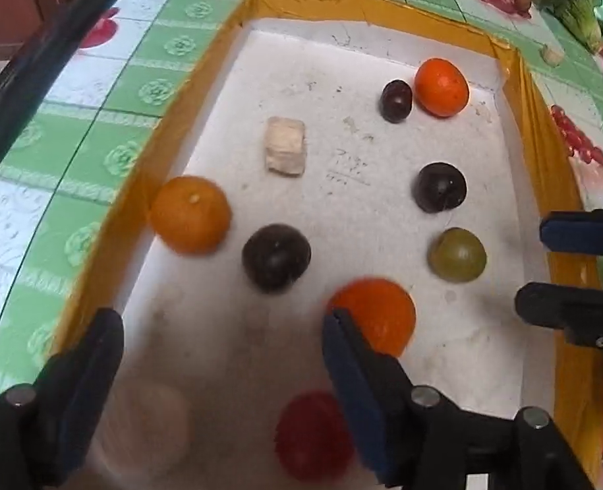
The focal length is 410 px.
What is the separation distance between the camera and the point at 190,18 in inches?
9.86

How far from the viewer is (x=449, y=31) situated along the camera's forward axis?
222 millimetres

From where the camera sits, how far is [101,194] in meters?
0.174

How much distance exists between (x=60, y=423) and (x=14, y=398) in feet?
0.041

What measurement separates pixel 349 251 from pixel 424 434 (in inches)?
4.41

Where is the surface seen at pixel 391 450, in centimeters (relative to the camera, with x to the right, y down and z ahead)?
(1.9, 4.1, 7.2)

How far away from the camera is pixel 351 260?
0.586ft

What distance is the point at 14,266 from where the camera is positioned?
150 millimetres

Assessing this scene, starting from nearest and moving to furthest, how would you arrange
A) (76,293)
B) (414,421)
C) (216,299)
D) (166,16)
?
(414,421), (76,293), (216,299), (166,16)

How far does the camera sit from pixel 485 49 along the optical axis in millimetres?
225

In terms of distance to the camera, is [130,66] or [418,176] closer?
[418,176]

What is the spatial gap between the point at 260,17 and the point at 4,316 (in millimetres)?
231

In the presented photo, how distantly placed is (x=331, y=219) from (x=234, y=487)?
12.1 cm

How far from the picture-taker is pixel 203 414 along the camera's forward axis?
5.45 inches

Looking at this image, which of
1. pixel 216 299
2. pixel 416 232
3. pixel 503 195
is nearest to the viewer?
pixel 216 299

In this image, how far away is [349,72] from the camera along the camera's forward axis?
0.238 m

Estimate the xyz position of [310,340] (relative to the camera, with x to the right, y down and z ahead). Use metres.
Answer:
(0.004, 0.038, 0.159)

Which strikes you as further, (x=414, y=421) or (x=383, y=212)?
(x=383, y=212)

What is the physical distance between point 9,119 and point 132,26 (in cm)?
11.3

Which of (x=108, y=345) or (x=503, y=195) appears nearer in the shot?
(x=108, y=345)

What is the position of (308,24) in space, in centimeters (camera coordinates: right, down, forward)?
(1.0, -14.2, 23.6)

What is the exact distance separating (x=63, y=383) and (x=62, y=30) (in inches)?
10.21

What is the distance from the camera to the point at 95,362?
8.7 cm
